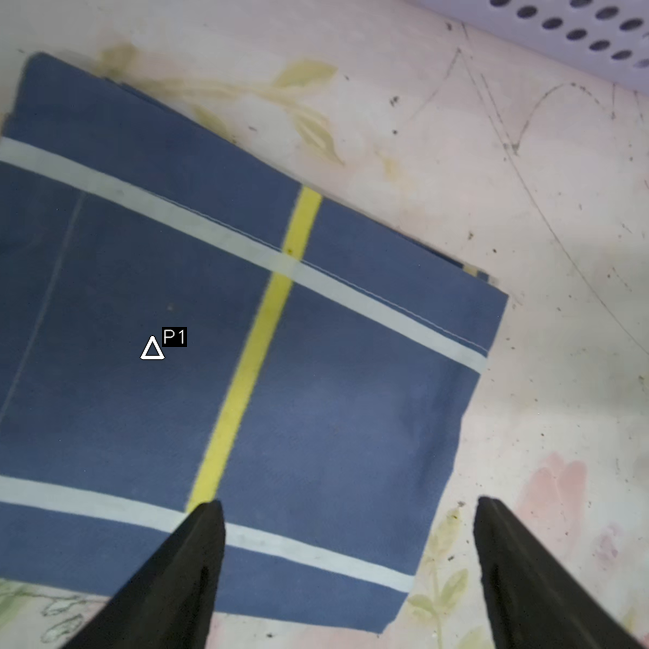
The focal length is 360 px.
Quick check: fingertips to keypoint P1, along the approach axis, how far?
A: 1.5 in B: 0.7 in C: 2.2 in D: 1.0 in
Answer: C
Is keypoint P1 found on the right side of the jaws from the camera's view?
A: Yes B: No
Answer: B
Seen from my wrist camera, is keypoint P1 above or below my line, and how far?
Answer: up: 0.6 in
